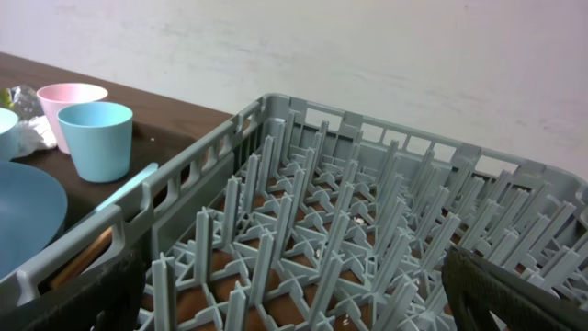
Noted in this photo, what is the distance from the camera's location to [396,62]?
53.0cm

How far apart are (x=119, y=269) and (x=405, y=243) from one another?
0.758 ft

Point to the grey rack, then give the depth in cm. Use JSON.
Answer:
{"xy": [368, 229], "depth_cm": 37.2}

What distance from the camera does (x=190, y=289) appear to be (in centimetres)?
26.5

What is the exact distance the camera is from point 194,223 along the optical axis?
0.326 m

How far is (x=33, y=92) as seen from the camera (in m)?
0.462

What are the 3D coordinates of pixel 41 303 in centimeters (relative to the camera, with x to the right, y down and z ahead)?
(-5.2, 2.9, 6.2)

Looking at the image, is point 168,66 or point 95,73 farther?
point 95,73

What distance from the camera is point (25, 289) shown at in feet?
0.517

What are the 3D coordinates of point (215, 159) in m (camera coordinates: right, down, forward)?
(-0.089, -0.005, 0.350)

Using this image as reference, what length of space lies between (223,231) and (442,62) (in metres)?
0.461

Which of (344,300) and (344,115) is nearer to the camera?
(344,300)

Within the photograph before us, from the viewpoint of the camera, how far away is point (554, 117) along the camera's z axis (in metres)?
0.507

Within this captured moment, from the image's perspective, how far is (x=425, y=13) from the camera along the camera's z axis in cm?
48.9

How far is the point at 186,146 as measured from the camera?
48.8 centimetres

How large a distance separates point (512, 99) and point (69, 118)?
669 millimetres

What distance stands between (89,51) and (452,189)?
0.797 metres

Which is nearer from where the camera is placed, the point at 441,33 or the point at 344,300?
the point at 344,300
